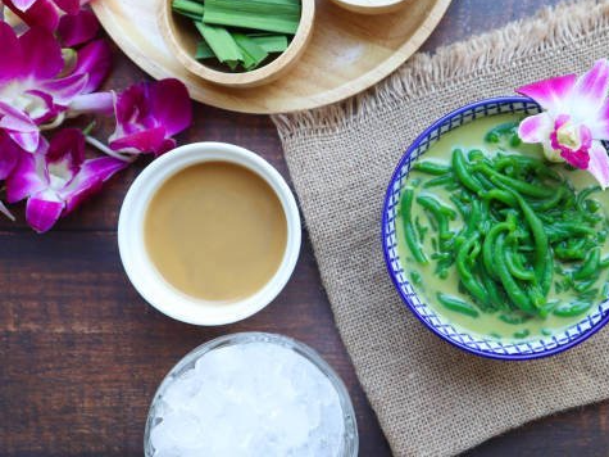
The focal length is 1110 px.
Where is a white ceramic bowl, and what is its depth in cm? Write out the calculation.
Location: (146, 266)
Edges: (189, 322), (210, 143)
Size in pixels = sqrt((210 - 189)^2 + (322 - 143)^2) = 180 px
Actual size: about 9.2 cm
Distance from the camera = focal length * actual size / size in pixels = 1110 * 9.2 / 180 = 56.7 cm
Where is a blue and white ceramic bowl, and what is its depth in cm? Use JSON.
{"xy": [492, 343], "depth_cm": 55.4}
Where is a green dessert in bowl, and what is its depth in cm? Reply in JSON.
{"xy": [509, 235], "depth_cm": 54.7}
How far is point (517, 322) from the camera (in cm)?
55.7
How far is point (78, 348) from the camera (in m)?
0.593
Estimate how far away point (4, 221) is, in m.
0.594
